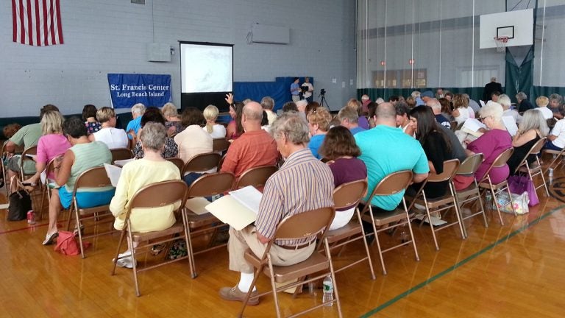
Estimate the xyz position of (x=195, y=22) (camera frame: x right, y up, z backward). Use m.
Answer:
(-2.45, 3.83, -12.91)

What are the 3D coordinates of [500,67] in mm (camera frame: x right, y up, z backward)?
(6483, 2722, -13664)

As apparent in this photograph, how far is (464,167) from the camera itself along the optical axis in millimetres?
4488

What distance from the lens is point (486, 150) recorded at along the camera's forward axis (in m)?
4.93

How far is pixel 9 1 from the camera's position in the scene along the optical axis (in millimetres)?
9719

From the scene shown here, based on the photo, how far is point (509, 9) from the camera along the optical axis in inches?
523

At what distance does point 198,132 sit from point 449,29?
12121 millimetres

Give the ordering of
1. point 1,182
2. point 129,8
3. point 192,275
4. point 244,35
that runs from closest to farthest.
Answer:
point 192,275
point 1,182
point 129,8
point 244,35

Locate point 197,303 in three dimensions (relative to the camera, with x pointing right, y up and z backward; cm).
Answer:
(-59, -101, -321)

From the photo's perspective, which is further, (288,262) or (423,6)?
(423,6)

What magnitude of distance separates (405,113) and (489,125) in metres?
0.94

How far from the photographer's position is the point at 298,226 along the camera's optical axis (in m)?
2.61

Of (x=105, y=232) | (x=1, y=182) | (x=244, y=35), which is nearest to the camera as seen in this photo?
(x=105, y=232)

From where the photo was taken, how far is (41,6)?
10055 mm

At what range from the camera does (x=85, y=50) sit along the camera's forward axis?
10977mm

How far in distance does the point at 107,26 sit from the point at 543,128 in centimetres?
980

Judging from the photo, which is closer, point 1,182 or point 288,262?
point 288,262

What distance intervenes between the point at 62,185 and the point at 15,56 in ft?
24.8

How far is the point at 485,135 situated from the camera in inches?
196

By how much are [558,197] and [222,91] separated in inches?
369

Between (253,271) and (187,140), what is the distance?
7.08 ft

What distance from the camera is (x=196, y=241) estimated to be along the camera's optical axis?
14.6 feet

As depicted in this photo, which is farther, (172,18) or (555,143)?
(172,18)
